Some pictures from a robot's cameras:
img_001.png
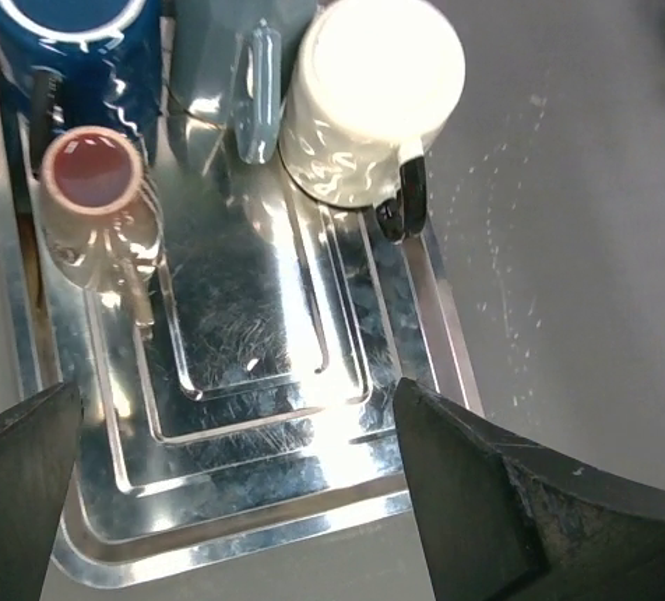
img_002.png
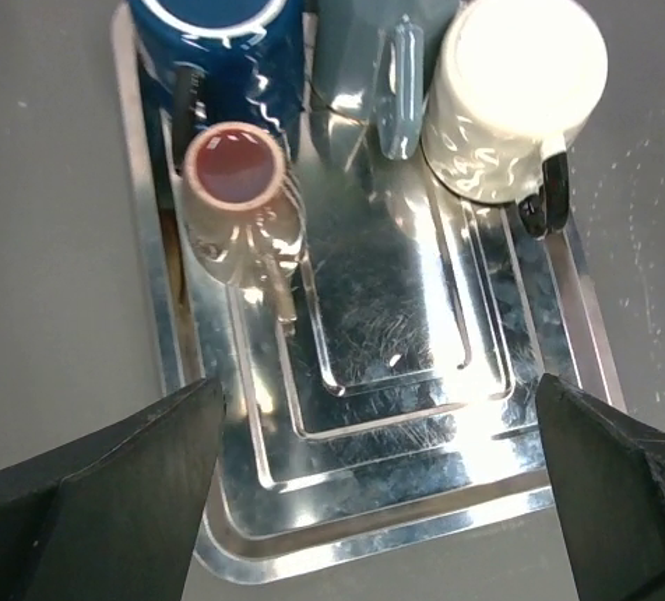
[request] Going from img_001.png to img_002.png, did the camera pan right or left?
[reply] Left.
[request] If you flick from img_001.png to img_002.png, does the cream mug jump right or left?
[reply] Right.
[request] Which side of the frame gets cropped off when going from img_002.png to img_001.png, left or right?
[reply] Left.
